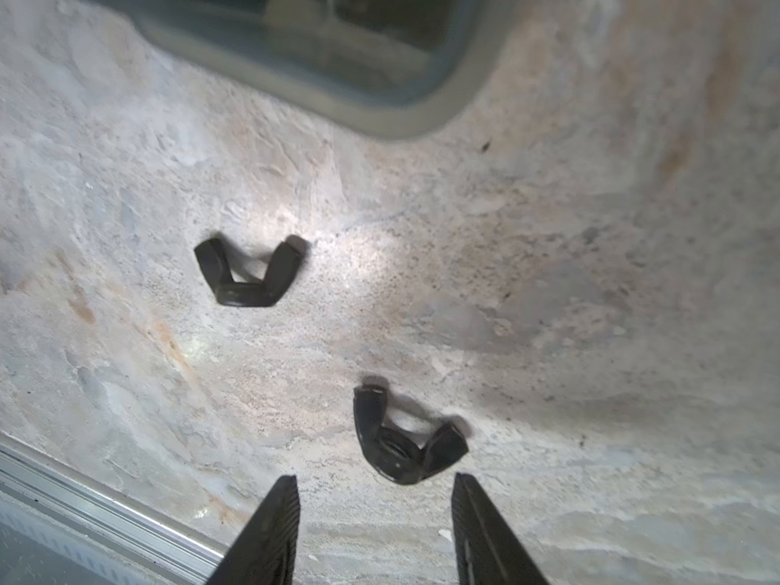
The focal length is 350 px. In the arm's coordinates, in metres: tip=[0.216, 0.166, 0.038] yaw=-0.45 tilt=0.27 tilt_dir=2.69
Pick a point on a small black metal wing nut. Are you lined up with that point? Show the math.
Small black metal wing nut: pixel (407, 463)
Spot straight below the gripper: (405, 400)
Offset right in the picture ~ 0.004 m
Offset up in the picture ~ -0.019 m
Picture right, in the arm's axes = (cos(yaw), sin(yaw)) = (cos(-0.45), sin(-0.45)) = (0.900, -0.435)
Picture up, in the arm's axes = (-sin(yaw), cos(yaw)) = (0.435, 0.900)
Move = offset right * picture right + offset up * picture up = 0.004 * (0.900, -0.435) + (-0.019) * (0.435, 0.900) = (-0.005, -0.019) m
Target = tip + move = (0.216, 0.166) + (-0.005, -0.019) = (0.211, 0.147) m
Distance to move = sqrt((-0.005)**2 + (-0.019)**2) = 0.01965 m
Lined up (within 0.02 m)? 0.01965 < 0.02, so yes
